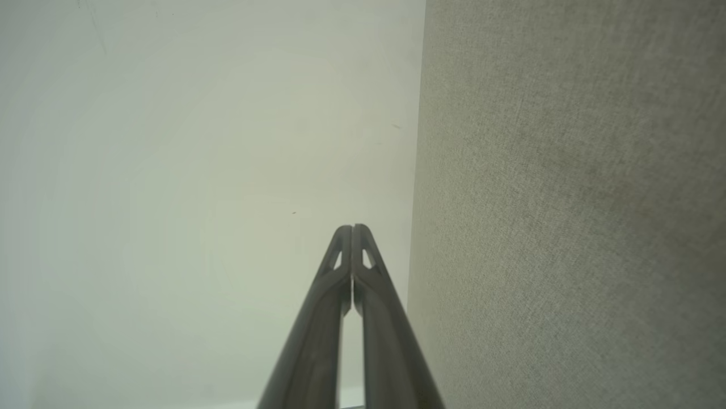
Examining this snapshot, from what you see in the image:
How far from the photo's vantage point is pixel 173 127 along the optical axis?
380 millimetres

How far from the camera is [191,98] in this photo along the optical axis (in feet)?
1.231

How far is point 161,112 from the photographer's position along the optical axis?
374 millimetres
